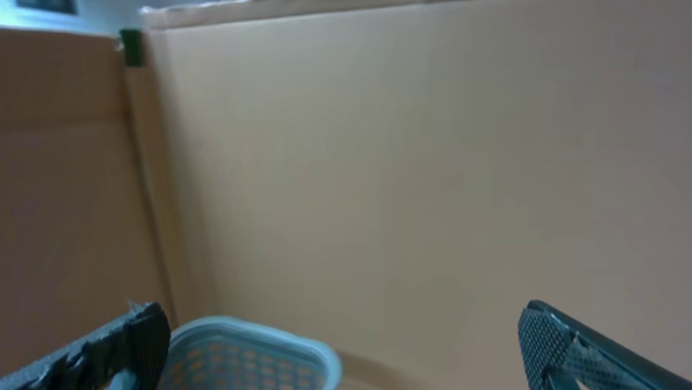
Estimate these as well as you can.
Query: Pick the nearer of point (632, 77) and point (570, 333).
Result: point (570, 333)
Query: does the camera sit more than 100cm from point (309, 114)
Return a boolean.
Result: false
Query: Length of the straight line joining point (633, 59) and point (309, 114)?
Result: 46.4cm
Query: What's the depth of point (548, 167) in this frame?
Result: 50.7cm
Query: From this vantage point, how far off is point (155, 98)?
Result: 69.8cm
Query: i need the depth for point (633, 59)
Result: 44.1cm
Query: How far from point (570, 333) is point (548, 167)?
Result: 50.2cm
Query: What's the z-distance of point (646, 152) from the camera?
Result: 46.0cm
